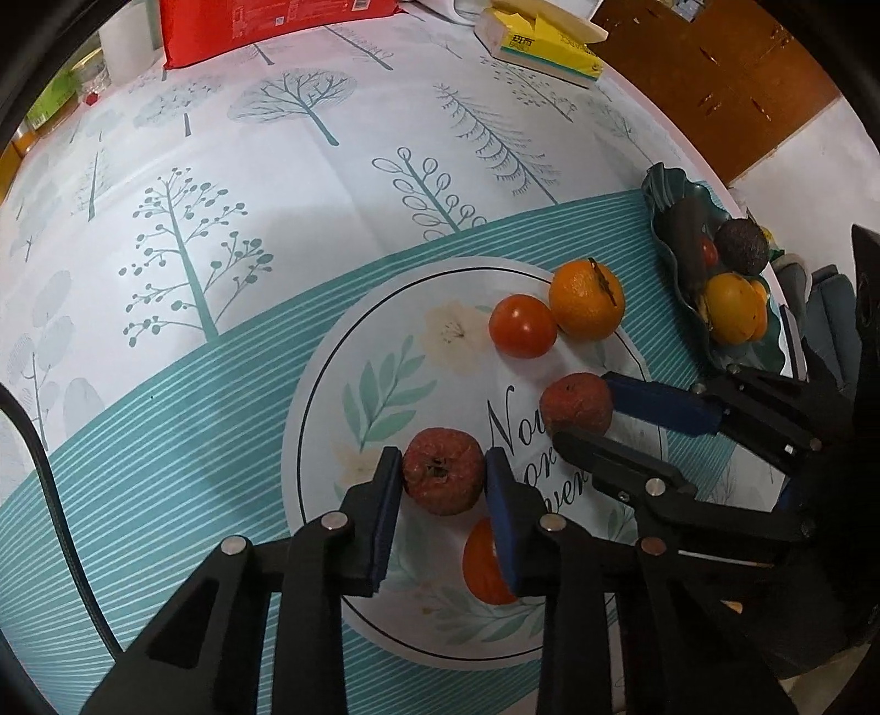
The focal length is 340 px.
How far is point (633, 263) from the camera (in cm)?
19.6
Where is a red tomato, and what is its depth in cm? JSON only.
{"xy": [521, 324], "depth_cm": 13.1}
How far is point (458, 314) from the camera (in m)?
0.150
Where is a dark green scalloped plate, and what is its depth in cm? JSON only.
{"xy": [664, 185], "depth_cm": 21.5}
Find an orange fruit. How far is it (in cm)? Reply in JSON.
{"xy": [588, 303], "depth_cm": 13.6}
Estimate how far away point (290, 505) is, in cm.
11.3
